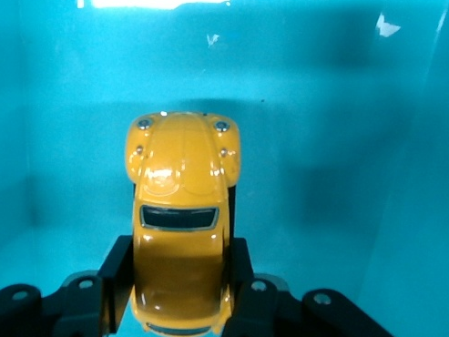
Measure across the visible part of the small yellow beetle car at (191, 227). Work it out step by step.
Actual size ~ 3.9 cm
Edges: (133, 227), (231, 227)
Size in the image = 231 - 133 = 98 px
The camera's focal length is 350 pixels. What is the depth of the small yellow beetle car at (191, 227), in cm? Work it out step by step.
Distance from the camera = focal length * actual size / size in the image = 350 * 3.9 / 98 = 13.9 cm
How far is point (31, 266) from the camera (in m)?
0.23
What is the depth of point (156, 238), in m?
0.14
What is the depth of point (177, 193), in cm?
13.4
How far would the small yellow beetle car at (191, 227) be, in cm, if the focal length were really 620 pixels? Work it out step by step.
Distance from the camera = focal length * actual size / size in the image = 620 * 3.9 / 98 = 24.7 cm
